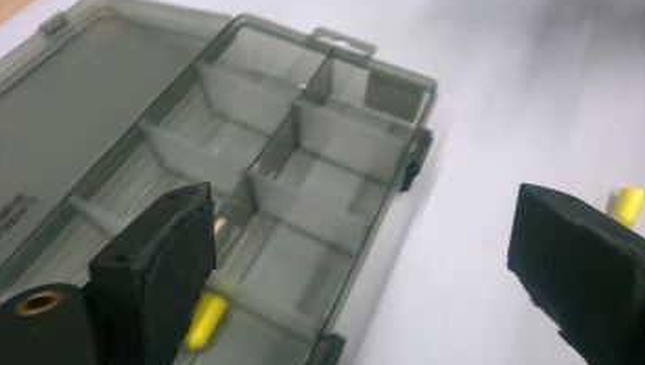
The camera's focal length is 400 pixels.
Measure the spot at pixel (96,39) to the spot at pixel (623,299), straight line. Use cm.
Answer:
roughly 33.0 cm
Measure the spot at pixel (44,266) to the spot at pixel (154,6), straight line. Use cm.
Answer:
roughly 19.6 cm
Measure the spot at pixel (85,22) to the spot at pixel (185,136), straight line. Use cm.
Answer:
roughly 13.8 cm
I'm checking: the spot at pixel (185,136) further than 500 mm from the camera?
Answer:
No.
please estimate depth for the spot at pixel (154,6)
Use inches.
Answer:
I'd estimate 11.5 in.
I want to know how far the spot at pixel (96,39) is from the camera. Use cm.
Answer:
It's 28.6 cm away.
